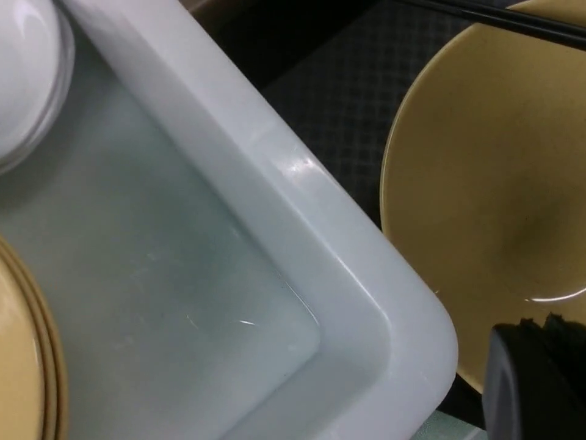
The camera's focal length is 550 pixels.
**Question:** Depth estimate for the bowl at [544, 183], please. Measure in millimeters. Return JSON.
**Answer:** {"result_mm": 332}

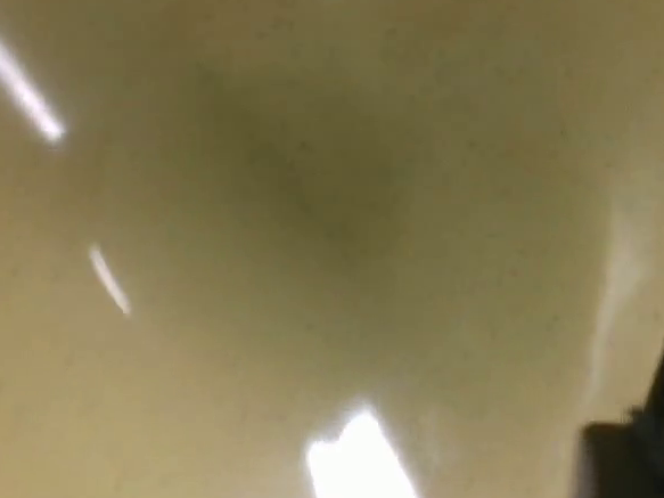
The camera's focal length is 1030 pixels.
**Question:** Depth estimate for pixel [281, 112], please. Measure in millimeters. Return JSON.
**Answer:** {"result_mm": 233}

